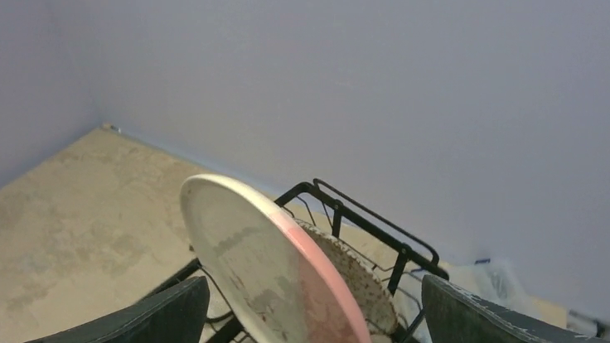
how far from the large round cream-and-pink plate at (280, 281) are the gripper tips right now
Approx. 4 inches.
